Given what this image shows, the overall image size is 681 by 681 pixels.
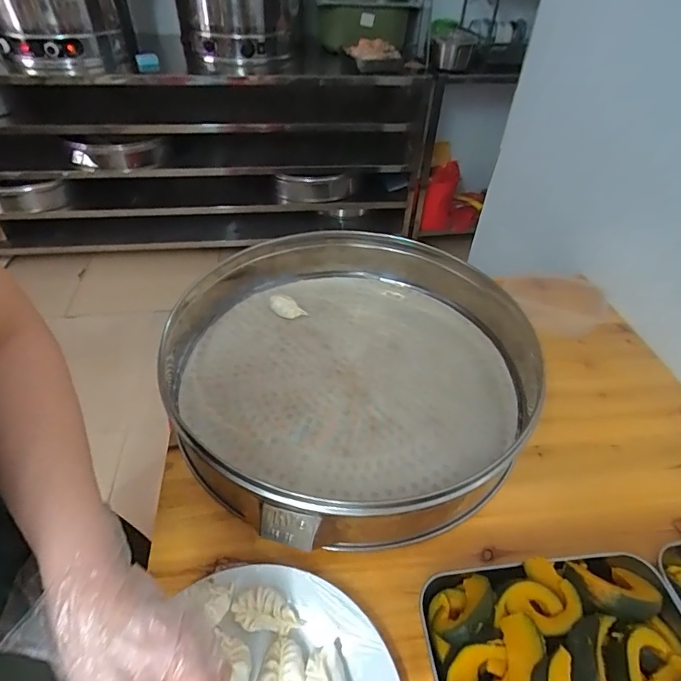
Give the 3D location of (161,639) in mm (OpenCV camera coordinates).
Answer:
(-113, 189, 281)

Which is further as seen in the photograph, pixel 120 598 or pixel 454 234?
pixel 454 234

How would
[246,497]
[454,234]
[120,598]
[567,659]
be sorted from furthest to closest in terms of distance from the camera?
[454,234], [246,497], [567,659], [120,598]

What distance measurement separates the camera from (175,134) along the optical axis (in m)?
1.95

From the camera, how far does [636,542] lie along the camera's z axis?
51.2 centimetres

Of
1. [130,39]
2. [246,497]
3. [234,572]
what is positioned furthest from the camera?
[130,39]

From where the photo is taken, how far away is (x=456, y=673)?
1.276 ft

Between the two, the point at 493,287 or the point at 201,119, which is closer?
the point at 493,287

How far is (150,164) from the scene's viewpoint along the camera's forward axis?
74.20 inches

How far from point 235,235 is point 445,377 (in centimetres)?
188.0

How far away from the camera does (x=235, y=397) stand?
643 millimetres

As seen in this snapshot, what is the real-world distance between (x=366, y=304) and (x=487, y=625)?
1.699ft

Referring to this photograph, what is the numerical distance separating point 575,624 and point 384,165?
1.80 metres

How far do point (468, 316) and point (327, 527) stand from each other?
47.1 centimetres

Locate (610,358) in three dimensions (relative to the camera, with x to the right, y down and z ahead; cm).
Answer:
(43.8, 2.9, 72.1)

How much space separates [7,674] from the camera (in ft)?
1.07

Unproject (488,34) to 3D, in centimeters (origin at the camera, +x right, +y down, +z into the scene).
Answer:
(54.1, -111.7, 162.7)

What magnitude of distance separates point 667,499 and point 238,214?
6.809 ft

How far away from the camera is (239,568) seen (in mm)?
456

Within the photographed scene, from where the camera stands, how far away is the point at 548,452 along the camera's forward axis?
59.6cm

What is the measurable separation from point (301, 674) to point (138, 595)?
0.18 m

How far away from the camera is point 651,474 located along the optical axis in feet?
1.87

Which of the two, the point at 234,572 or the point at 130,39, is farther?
the point at 130,39
